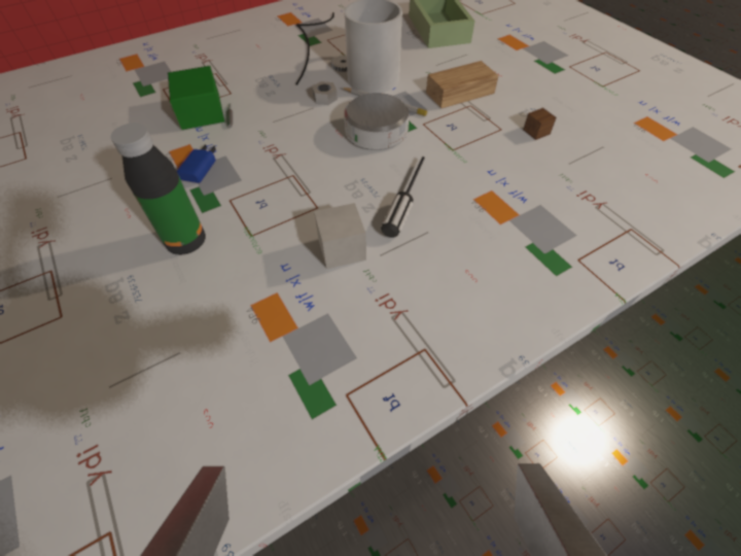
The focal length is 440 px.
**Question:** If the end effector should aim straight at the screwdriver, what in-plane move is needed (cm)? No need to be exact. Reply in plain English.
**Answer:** Needs 3 centimetres to the right and 7 centimetres up to point at the screwdriver.

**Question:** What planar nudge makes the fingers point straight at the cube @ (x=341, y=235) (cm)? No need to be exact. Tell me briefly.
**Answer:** Just 3 centimetres to the left and 4 centimetres up.

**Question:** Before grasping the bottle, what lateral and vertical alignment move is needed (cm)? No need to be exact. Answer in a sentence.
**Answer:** 19 centimetres to the left and 9 centimetres up should do it.

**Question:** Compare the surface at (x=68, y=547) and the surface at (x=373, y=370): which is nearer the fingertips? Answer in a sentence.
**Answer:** It's the surface at (x=373, y=370) that's closer.

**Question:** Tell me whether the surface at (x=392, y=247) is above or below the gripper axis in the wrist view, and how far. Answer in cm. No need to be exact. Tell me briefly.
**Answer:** Approximately 3 centimetres up.

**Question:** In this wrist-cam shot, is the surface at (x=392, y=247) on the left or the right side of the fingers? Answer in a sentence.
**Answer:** It's right for the surface at (x=392, y=247).

